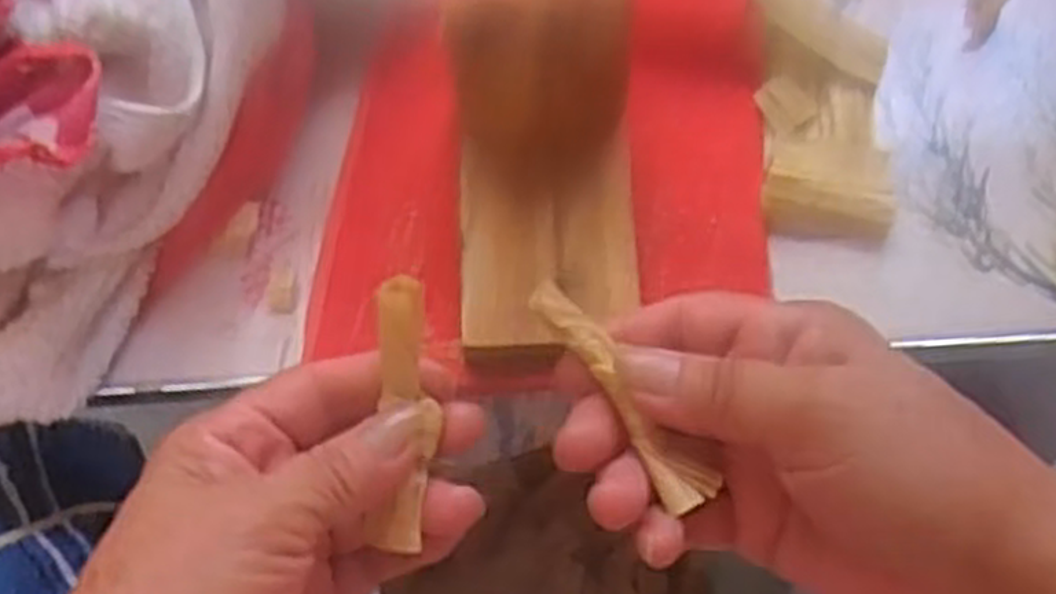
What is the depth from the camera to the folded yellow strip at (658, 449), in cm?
29.6
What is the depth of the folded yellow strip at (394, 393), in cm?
30.3
